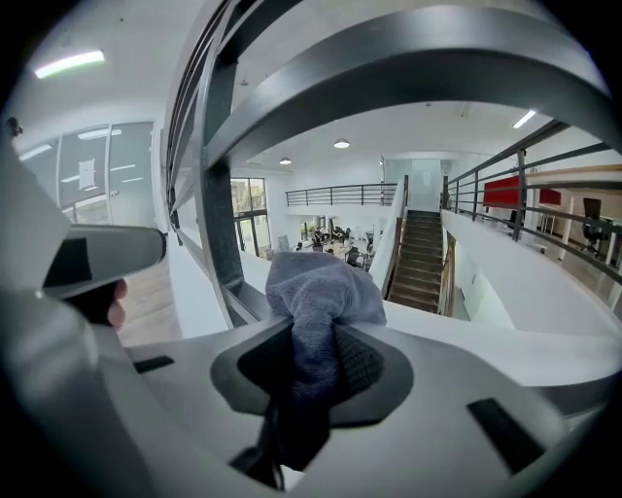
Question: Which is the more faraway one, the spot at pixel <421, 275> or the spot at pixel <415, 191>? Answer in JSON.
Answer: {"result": "spot at pixel <415, 191>"}

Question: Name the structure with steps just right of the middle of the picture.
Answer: A staircase

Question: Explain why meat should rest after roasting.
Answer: Resting lets the juices settle back through the meat, so it stays moist when sliced.

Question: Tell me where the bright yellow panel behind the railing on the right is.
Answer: There's no yellow panel behind the railing on the right; the panel there is red.

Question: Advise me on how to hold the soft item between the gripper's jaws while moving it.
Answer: Keep a steady, gentle grip on its bunched middle so it doesn't slip out or snag on the railing.

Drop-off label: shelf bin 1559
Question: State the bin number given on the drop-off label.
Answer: The drop-off label gives bin number 1559.

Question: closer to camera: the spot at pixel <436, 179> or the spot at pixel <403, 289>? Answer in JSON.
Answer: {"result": "spot at pixel <403, 289>"}

